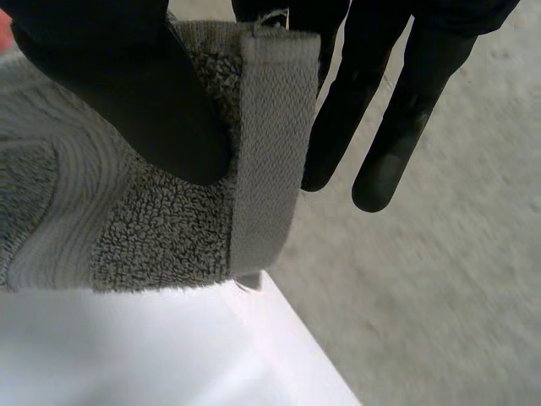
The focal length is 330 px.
**Question:** Which is at a greater distance from the camera, point x=190, y=362 or point x=122, y=359?
**Answer:** point x=190, y=362

**Question:** Which of point x=341, y=293 and point x=187, y=382 is the camera farther from?
**Answer:** point x=341, y=293

**Question:** What depth would a depth sensor at the camera report for point x=331, y=195 (cm)?
**Answer:** about 65 cm

**Question:** Tell me the distance from the viewpoint to point x=444, y=358. I need it in cm.
**Answer:** about 57 cm

**Question:** distance camera point x=445, y=189
I need it in cm.
**Answer:** about 57 cm

